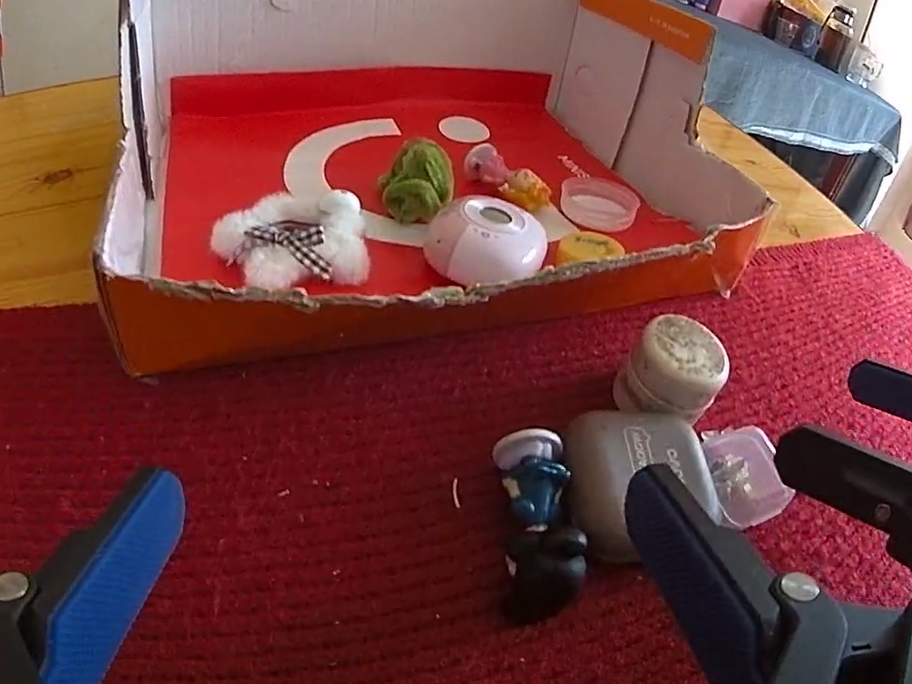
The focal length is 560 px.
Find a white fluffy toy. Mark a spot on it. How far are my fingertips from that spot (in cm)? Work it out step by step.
Where the fingertips would meet: pixel (402, 458), depth ≈ 13.1 cm
White fluffy toy: pixel (283, 242), depth ≈ 19.4 cm
Forward = object depth − fingertip depth = 19.4 − 13.1 = 6.3 cm
Right of the fingertips ≈ -4.2 cm
Down from the fingertips ≈ -6.0 cm
Distance = √(forward² + right² + down²) = √(6.3² + (-4.2)² + (-6.0)²) = 9.7 cm
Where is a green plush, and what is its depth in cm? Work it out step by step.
Pixel: (419, 180)
Edges: (394, 219), (442, 150)
Apparent size = √((442 − 394)² + (219 − 150)²) = 84 px
Physical size ≈ 3.7 cm
Distance = focal length × physical size / apparent size = 560 × 3.7 / 84 = 24.7 cm
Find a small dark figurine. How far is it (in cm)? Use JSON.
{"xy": [545, 561], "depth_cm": 12.3}
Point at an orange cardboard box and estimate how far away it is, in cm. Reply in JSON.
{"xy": [334, 49], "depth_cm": 31.0}
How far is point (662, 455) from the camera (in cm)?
15.1
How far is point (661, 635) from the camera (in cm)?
12.5
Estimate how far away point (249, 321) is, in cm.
15.4
